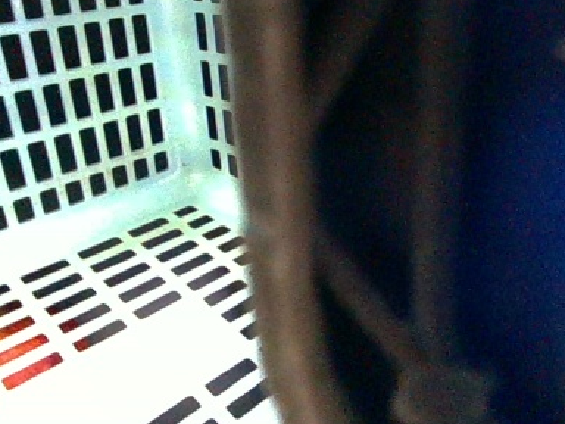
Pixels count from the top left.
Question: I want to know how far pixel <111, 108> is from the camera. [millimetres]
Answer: ~312 millimetres

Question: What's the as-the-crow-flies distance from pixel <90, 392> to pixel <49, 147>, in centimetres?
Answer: ~12.5 centimetres

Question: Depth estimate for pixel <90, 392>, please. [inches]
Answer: ~9.6 inches

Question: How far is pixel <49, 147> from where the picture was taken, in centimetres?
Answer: ~30.2 centimetres

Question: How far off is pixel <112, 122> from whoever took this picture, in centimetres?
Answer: ~31.7 centimetres

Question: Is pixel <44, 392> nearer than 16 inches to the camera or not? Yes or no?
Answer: yes

